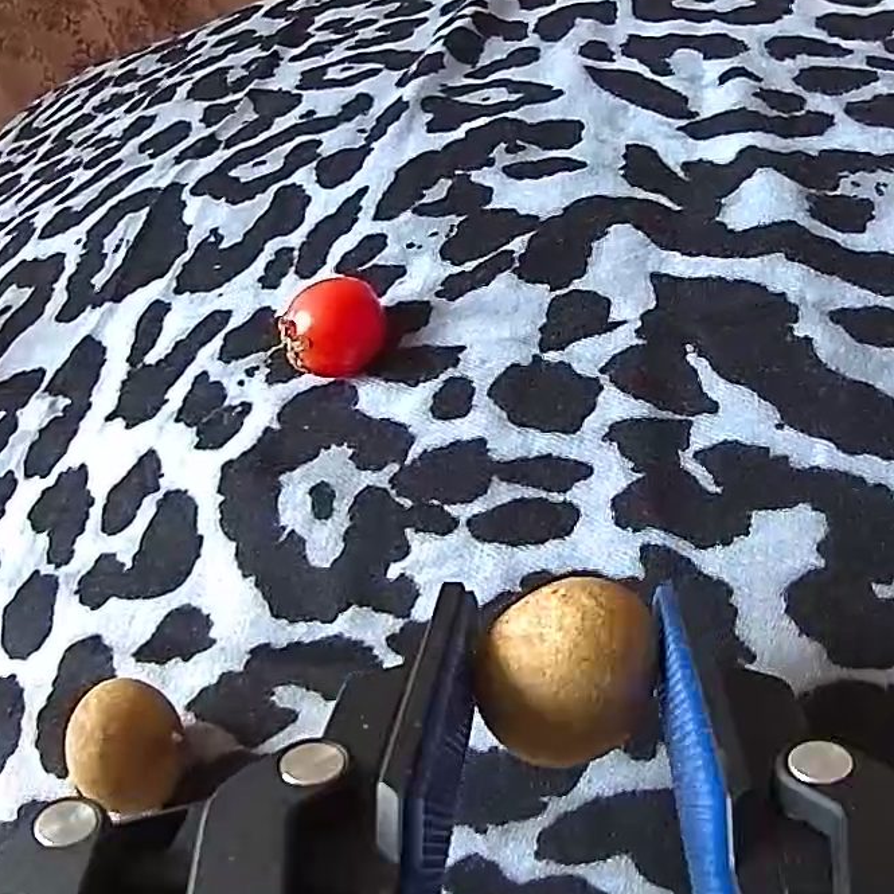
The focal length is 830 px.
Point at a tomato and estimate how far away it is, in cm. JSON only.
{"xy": [330, 324], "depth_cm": 20.6}
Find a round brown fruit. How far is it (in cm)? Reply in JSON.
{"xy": [569, 658], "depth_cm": 10.5}
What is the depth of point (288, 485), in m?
0.19
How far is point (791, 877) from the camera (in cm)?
6.4
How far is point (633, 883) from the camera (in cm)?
11.6
